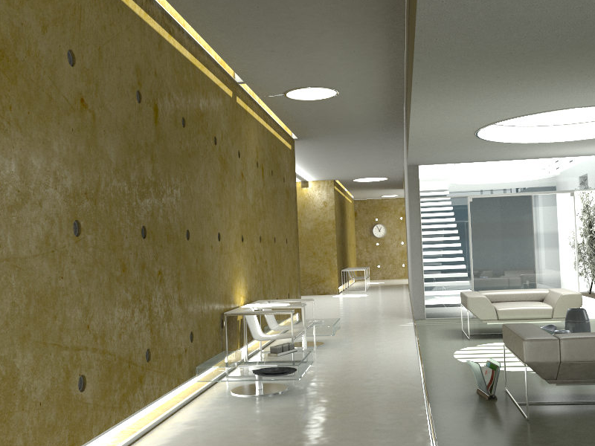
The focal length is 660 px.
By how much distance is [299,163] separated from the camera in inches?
597

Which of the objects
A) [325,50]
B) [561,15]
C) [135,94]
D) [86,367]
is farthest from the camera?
[325,50]

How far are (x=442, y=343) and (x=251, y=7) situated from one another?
197 inches

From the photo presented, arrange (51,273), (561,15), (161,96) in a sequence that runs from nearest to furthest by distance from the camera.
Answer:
(51,273) → (561,15) → (161,96)

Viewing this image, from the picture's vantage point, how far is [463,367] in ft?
21.9

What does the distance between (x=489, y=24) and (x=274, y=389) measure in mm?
3615

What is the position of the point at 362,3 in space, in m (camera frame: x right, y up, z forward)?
(0.54, 1.83, 5.50)

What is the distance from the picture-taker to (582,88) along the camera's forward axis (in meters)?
6.18

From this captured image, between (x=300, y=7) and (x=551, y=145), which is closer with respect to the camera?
(x=300, y=7)

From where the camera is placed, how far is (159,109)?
5336mm

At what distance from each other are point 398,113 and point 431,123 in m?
2.37

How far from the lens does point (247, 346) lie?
7624 mm

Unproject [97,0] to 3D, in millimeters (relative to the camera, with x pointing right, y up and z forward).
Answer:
(-1285, 1430, 4322)

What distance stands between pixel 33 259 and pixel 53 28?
1.31 meters

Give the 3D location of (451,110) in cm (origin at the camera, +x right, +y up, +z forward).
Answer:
(164, 120, 700)

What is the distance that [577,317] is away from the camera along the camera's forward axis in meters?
6.94

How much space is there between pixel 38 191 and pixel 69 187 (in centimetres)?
33

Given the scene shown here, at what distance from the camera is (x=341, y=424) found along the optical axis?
472cm

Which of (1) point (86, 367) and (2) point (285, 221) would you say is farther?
(2) point (285, 221)

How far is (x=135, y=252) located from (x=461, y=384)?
3.13 meters

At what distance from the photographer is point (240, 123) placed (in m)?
8.04

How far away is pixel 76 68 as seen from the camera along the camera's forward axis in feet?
13.1

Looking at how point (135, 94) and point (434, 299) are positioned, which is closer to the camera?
point (135, 94)
